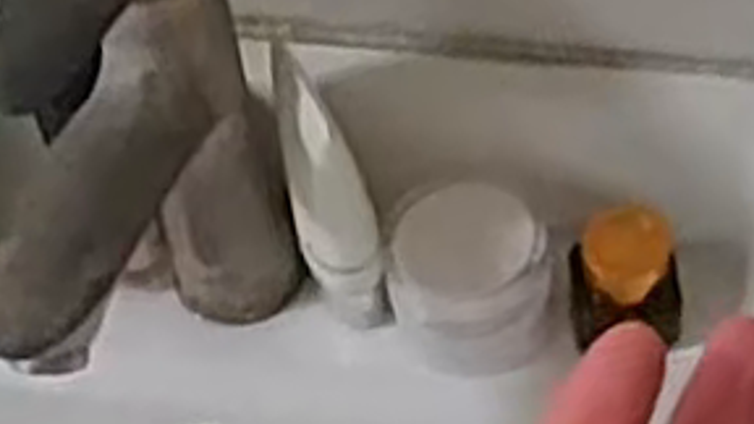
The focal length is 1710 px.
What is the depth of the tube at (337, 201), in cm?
58.8
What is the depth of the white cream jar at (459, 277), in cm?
60.6
